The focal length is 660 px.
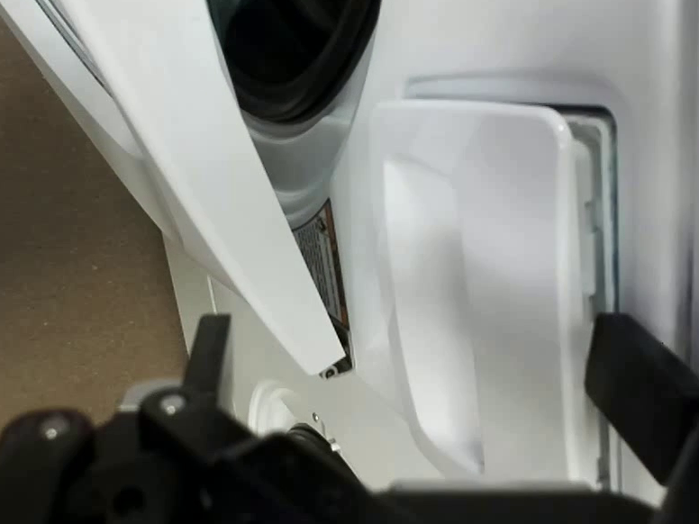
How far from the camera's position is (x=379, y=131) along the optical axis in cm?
23.6

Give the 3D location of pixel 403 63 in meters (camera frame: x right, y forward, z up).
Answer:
(0.018, 0.223, 0.066)

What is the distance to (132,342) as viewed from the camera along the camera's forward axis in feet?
3.08

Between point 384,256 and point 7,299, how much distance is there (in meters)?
0.76

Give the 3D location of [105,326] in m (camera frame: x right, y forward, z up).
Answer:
(-0.348, 0.914, -0.092)

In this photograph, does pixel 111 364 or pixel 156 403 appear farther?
pixel 111 364

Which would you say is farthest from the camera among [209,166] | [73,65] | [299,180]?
[73,65]

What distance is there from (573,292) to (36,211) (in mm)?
817

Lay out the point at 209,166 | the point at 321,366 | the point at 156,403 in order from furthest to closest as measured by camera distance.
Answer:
the point at 321,366
the point at 209,166
the point at 156,403

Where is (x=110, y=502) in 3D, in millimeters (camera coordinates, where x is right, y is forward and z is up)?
(-41, 109, -41)

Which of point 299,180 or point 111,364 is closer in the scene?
point 299,180

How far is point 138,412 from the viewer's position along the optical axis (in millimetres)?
110

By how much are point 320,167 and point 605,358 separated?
0.693 feet

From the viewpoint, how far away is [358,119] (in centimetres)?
26.3

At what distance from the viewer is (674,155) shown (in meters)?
0.14

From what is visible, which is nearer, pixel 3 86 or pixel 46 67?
pixel 46 67

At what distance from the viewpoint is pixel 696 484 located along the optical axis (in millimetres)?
93

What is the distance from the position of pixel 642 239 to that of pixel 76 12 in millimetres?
154

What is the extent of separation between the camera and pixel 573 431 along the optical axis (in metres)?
0.18

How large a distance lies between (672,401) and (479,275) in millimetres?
78

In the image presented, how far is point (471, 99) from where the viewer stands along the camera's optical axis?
197 millimetres

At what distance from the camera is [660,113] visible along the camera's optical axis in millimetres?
144
